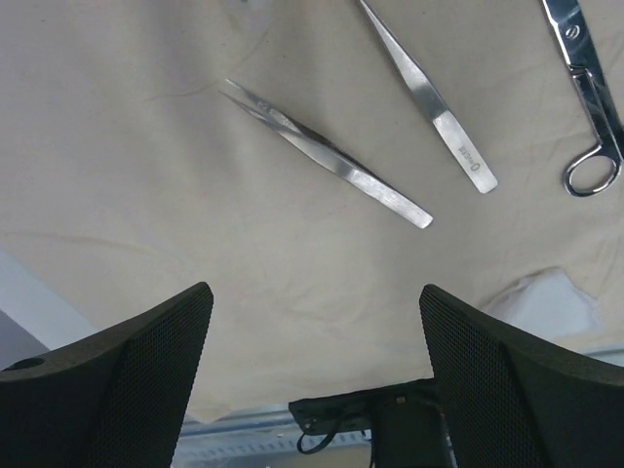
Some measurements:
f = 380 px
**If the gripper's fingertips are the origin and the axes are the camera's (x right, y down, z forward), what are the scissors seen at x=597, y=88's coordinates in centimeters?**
(12.3, -8.5, 1.5)

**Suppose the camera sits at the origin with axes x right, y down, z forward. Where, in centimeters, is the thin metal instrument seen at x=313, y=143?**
(-0.2, -4.4, 18.0)

